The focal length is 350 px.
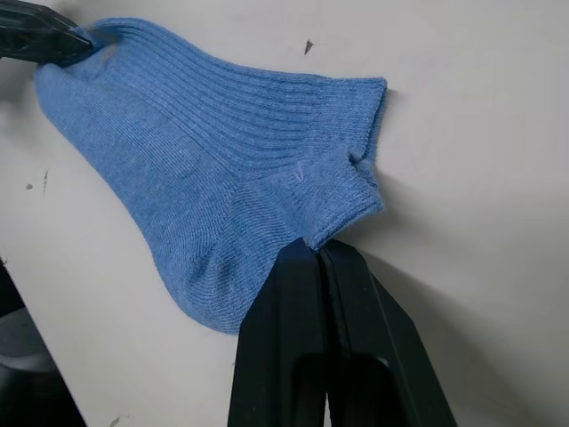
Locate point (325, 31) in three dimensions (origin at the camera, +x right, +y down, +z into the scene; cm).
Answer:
(1.5, -6.6, 12.6)

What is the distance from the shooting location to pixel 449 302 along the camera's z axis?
0.292 ft

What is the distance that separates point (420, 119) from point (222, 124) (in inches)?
2.75

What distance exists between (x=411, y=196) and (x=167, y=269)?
0.081m

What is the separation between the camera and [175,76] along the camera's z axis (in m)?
0.153

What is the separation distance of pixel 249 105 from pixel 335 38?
0.127 feet

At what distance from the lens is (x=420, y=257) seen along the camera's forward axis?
0.306 feet

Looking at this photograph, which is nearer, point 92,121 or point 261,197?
point 261,197

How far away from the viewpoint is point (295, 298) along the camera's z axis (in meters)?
0.066

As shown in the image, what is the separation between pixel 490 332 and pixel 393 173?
0.156 ft

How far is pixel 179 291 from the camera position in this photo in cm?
11.3

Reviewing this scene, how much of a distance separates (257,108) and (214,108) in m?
0.022

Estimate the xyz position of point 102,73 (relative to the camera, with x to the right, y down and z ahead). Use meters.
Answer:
(-0.096, -0.073, 0.181)

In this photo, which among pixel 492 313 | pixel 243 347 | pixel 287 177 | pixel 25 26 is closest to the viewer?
pixel 243 347

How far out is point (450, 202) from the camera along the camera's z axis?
0.303 ft

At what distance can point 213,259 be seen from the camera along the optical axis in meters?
0.111

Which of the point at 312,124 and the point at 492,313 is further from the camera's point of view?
the point at 312,124

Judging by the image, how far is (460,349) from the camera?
86 mm

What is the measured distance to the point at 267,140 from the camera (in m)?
0.118

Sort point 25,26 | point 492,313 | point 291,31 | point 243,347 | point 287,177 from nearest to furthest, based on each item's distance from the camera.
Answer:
1. point 243,347
2. point 492,313
3. point 287,177
4. point 291,31
5. point 25,26

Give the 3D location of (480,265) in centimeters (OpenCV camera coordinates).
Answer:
(5.0, 1.4, 8.7)

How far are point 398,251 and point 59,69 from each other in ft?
0.672

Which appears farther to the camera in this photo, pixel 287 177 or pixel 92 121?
pixel 92 121
